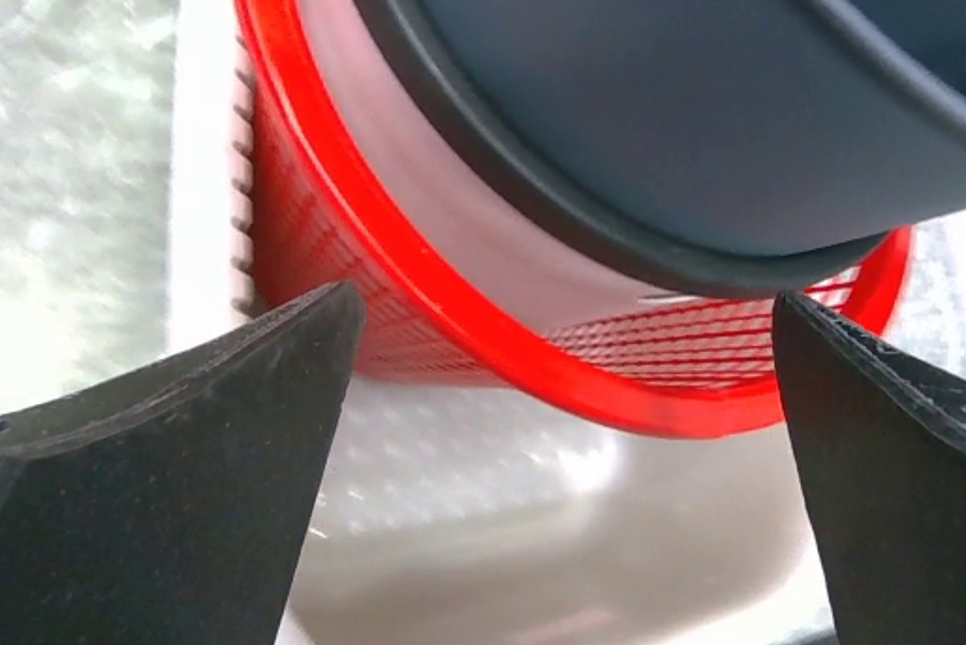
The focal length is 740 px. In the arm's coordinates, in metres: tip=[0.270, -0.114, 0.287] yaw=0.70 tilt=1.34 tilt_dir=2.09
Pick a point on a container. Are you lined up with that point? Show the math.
Container: at (745, 2)
Spot straight below the gripper: (516, 318)
Gap right in the image ~ -0.018 m (as if seen from straight overhead; perspective puts the point's pixel right of the landing spot)
Gap up in the image ~ 0.022 m
Image right, in the arm's axes = (cos(yaw), sin(yaw)) = (cos(0.70), sin(0.70)) = (0.765, 0.644)
Image up, in the arm's axes = (-sin(yaw), cos(yaw)) = (-0.644, 0.765)
Move = gap right * image right + gap up * image up = -0.018 * (0.765, 0.644) + 0.022 * (-0.644, 0.765) = (-0.028, 0.005) m
Target = tip + move = (0.270, -0.114) + (-0.028, 0.005) = (0.242, -0.109) m
Length of the move = sqrt((-0.028)**2 + 0.005**2) = 0.028 m
Lined up (within 0.02 m)? 0.028 >= 0.02, so no
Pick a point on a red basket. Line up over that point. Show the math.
Red basket: at (427, 301)
Spot straight below the gripper: (516, 318)
Gap right in the image ~ -0.021 m
Gap up in the image ~ 0.000 m
Image right, in the arm's axes = (cos(yaw), sin(yaw)) = (cos(0.70), sin(0.70)) = (0.765, 0.644)
Image up, in the arm's axes = (-sin(yaw), cos(yaw)) = (-0.644, 0.765)
Move = gap right * image right + gap up * image up = -0.021 * (0.765, 0.644) + 0.000 * (-0.644, 0.765) = (-0.016, -0.014) m
Target = tip + move = (0.270, -0.114) + (-0.016, -0.014) = (0.254, -0.128) m
Length of the move = sqrt((-0.016)**2 + (-0.014)**2) = 0.021 m
Lined up already (within 0.02 m)? 0.021 >= 0.02, so no
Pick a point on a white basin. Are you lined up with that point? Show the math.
White basin: at (557, 510)
Spot straight below the gripper: (516, 318)
Gap right in the image ~ 0.187 m
Gap up in the image ~ -0.034 m
Image right, in the arm's axes = (cos(yaw), sin(yaw)) = (cos(0.70), sin(0.70)) = (0.765, 0.644)
Image up, in the arm's axes = (-sin(yaw), cos(yaw)) = (-0.644, 0.765)
Move = gap right * image right + gap up * image up = 0.187 * (0.765, 0.644) + (-0.034) * (-0.644, 0.765) = (0.165, 0.094) m
Target = tip + move = (0.270, -0.114) + (0.165, 0.094) = (0.435, -0.020) m
Length of the move = sqrt(0.165**2 + 0.094**2) = 0.190 m
Lined up (within 0.02 m)? 0.190 >= 0.02, so no
